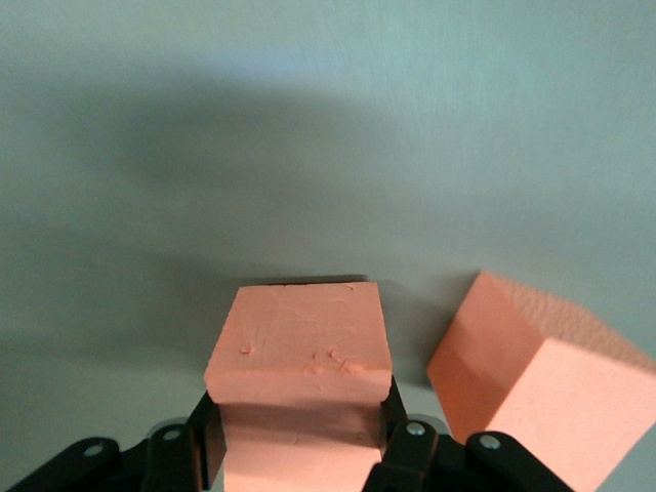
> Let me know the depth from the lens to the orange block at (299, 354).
It's about 13.4 centimetres away.
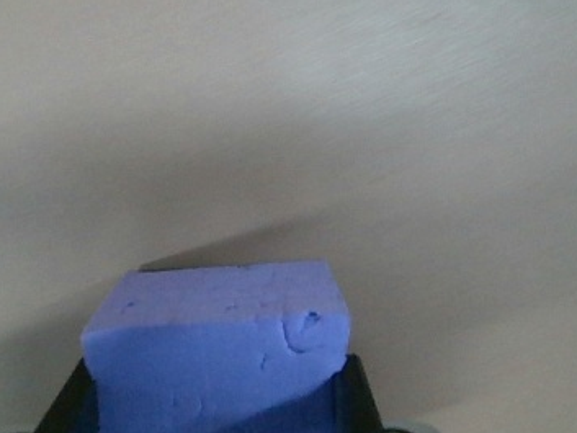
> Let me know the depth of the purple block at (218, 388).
It's about 14.4 centimetres away.
